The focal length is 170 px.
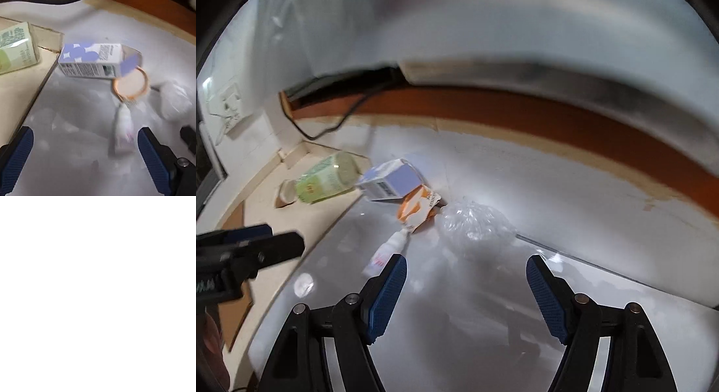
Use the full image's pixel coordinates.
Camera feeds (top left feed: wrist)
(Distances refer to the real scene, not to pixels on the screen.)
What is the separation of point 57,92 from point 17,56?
0.091m

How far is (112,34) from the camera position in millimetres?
223

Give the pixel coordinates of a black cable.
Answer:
(37,0)

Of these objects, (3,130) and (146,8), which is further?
(3,130)

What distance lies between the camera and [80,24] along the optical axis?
223 millimetres

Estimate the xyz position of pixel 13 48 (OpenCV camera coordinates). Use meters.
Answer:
(-0.125, -0.073, 0.215)

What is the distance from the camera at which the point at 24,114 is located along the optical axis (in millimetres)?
244

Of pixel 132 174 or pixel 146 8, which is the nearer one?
pixel 146 8

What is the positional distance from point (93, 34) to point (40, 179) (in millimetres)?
224

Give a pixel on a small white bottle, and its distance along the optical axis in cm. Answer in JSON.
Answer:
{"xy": [123, 129], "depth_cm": 25.3}

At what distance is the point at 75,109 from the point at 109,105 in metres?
0.057

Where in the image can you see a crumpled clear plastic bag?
(174, 99)

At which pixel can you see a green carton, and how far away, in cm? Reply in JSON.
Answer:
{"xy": [2, 51], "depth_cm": 21.2}

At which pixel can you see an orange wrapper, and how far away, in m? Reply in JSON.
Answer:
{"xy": [130, 83], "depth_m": 0.269}

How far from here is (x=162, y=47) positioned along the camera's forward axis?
0.705ft

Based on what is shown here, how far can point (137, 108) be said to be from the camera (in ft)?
0.942

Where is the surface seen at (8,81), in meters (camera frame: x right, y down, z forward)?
(-0.157, -0.027, 0.261)

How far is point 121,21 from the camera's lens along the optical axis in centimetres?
20.2

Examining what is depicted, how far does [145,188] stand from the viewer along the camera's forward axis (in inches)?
8.99

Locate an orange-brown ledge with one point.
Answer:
[171, 3]

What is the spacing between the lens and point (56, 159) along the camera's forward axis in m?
0.224

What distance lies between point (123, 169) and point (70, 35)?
22.4cm
